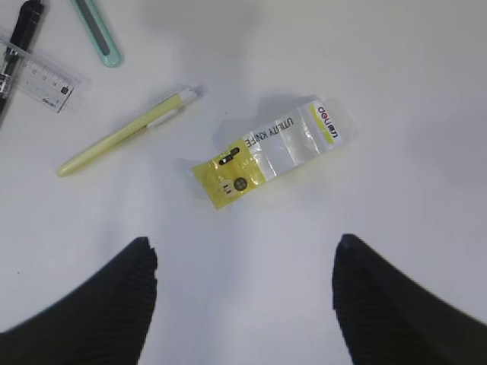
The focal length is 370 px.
> Relative to my fingertips, how far to the side is the yellow-green pen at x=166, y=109 (cm)? Roughly is fine. Write numbers in words.
Six centimetres to the left.
> How far does the hand have to reach forward to get level with the yellow-green pen (cm)? Roughly is fine. Write numbers in words.
Nineteen centimetres.
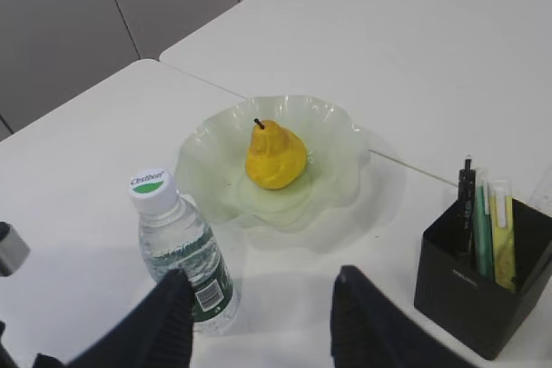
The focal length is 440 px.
> Relative to my fingertips, how far to the side is the bottle (cm)? Roughly is fine. Write numbers in words.
Six centimetres to the left.
> How far does the hand have to reach forward to get level with the yellow pear (cm)? Roughly is fine. Write numbers in words.
Thirty-six centimetres.
